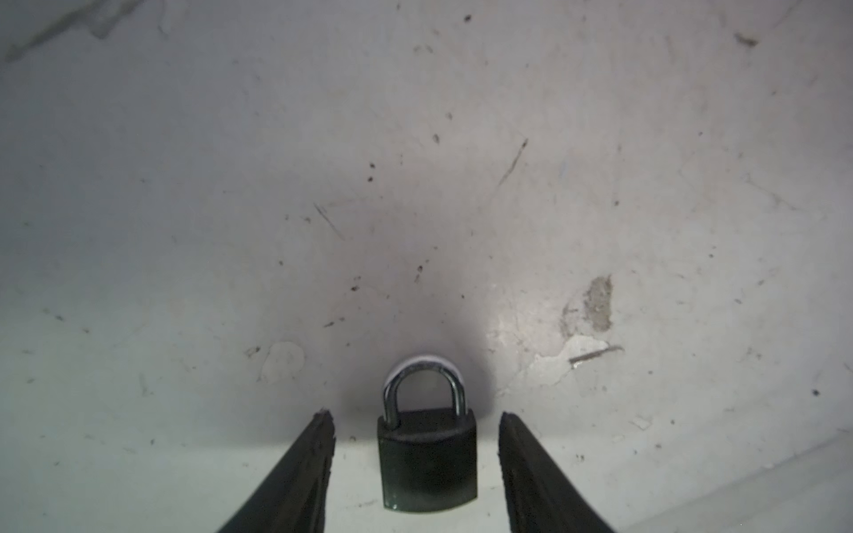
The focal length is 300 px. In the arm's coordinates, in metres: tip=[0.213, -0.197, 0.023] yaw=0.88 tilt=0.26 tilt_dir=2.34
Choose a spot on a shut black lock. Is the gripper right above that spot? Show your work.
Shut black lock: at (427, 462)
Spot straight below the gripper: (416, 436)
Error right in the image ~ 0.003 m
Error up in the image ~ -0.008 m
Image right, in the arm's axes = (cos(yaw), sin(yaw)) = (cos(0.88), sin(0.88)) = (0.637, 0.771)
Image up, in the arm's axes = (-sin(yaw), cos(yaw)) = (-0.771, 0.637)
Move = error right * image right + error up * image up = 0.003 * (0.637, 0.771) + (-0.008) * (-0.771, 0.637) = (0.008, -0.003) m
Goal = tip + move = (0.213, -0.197) + (0.008, -0.003) = (0.221, -0.200) m
Length of the move = sqrt(0.008**2 + (-0.003)**2) = 0.009 m
Lined up (within 0.02 m)? 0.009 < 0.02, so yes
